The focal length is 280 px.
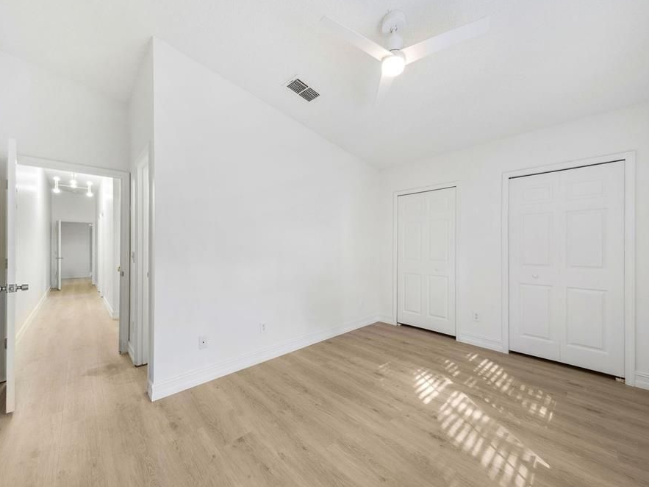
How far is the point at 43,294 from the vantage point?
6.44 m

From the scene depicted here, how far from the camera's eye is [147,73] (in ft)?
8.42

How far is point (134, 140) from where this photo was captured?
10.1 feet

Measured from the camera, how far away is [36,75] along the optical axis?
2.83 meters

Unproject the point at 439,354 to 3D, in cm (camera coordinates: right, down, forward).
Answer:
(134, 128, 325)

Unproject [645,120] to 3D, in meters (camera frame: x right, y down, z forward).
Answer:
(2.86, -1.09, 2.43)

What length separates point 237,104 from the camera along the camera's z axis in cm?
290

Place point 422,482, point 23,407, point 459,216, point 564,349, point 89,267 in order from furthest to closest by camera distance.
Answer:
point 89,267 > point 459,216 > point 564,349 > point 23,407 > point 422,482

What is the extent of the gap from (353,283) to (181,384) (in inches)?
97.8

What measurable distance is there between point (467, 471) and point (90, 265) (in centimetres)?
1234

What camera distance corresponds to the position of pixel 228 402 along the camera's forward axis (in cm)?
229

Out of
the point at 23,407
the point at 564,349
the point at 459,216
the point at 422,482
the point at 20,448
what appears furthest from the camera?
the point at 459,216

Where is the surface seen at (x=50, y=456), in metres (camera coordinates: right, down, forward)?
(-1.61, 1.26, 1.73)

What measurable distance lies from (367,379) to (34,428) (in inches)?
97.3

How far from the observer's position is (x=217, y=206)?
2.74 m

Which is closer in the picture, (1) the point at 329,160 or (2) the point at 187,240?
(2) the point at 187,240

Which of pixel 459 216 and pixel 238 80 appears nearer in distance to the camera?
pixel 238 80

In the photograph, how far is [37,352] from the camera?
334 centimetres

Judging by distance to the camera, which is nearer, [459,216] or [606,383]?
[606,383]

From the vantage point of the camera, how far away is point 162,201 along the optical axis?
2.42 metres

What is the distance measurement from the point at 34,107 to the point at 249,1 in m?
2.42

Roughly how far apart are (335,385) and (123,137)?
3.55m

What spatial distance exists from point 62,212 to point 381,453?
10.7 m
